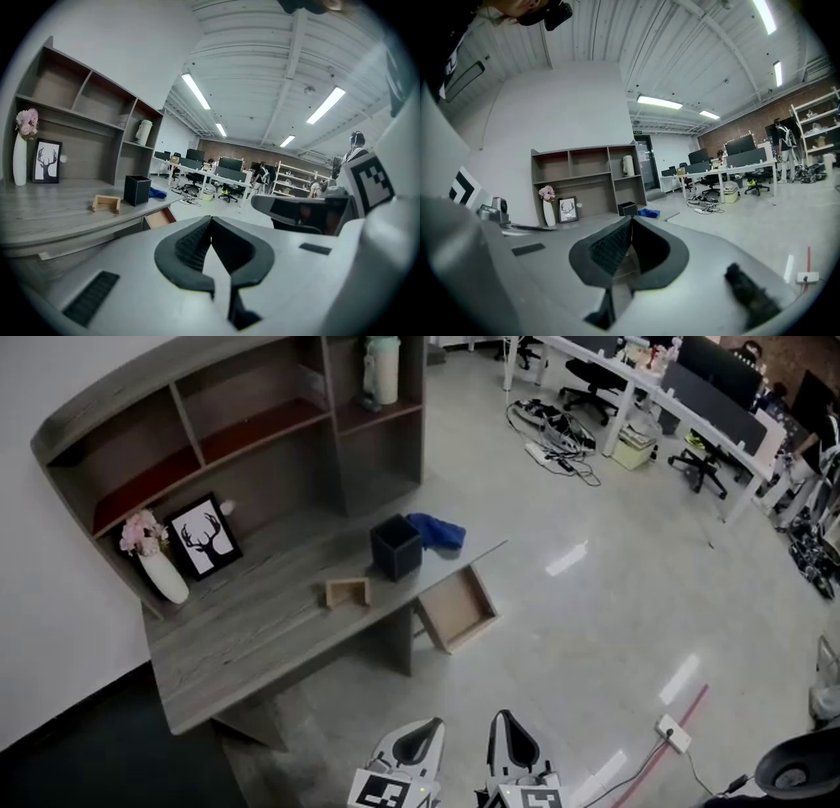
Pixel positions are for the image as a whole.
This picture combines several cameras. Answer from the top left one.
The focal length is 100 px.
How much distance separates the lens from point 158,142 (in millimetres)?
3618

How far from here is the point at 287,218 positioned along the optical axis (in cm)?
8.9

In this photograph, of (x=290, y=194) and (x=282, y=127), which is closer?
(x=282, y=127)

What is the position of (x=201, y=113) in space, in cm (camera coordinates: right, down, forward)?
(-27.0, -207.1, 347.8)

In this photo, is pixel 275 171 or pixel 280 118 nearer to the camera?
pixel 280 118

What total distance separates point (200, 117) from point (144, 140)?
3655mm

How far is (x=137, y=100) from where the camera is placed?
1.529ft

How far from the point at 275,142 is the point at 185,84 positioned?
4.210 metres

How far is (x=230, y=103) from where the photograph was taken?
256.0 cm

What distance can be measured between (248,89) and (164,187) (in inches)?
134.25

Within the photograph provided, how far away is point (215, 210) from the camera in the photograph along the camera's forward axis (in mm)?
2185

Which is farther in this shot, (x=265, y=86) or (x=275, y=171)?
(x=275, y=171)

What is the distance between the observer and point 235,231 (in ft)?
0.233

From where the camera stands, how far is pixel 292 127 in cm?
258.6

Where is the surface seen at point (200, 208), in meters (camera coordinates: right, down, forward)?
(-0.172, 0.905, 2.099)

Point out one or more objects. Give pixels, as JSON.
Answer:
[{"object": "wooden block", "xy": [106, 202]}]

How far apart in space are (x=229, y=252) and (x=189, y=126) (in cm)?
501.4

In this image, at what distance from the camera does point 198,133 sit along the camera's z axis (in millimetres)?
5133
